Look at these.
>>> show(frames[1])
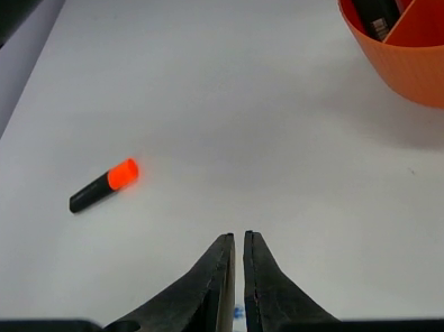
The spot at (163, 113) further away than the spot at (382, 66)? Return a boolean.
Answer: true
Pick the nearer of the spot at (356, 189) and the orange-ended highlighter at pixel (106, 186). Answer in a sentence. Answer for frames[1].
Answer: The nearer to the camera, of the spot at (356, 189) and the orange-ended highlighter at pixel (106, 186), is the spot at (356, 189).
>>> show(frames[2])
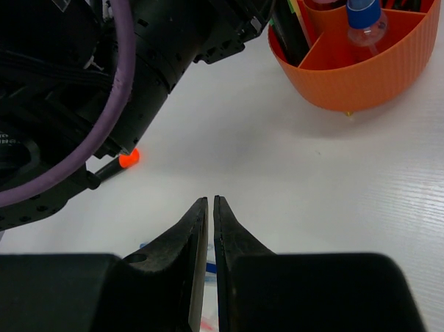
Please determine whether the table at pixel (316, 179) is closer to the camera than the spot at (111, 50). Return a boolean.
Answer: false
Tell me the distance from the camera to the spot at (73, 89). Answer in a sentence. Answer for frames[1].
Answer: Along the camera's viewing axis, the spot at (73, 89) is 67.8 centimetres out.
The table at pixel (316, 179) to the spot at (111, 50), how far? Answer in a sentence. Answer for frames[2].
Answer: The distance from the table at pixel (316, 179) to the spot at (111, 50) is 24.0 centimetres.
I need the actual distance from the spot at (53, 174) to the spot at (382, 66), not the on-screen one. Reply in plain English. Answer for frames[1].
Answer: Straight-line distance, the spot at (53, 174) to the spot at (382, 66): 46.8 centimetres.
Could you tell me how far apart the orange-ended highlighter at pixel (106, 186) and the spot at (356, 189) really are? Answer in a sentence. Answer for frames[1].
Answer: A string stretched from the orange-ended highlighter at pixel (106, 186) to the spot at (356, 189) would measure 29.1 centimetres.
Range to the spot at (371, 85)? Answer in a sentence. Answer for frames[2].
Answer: From the lens, the spot at (371, 85) is about 26.5 centimetres away.
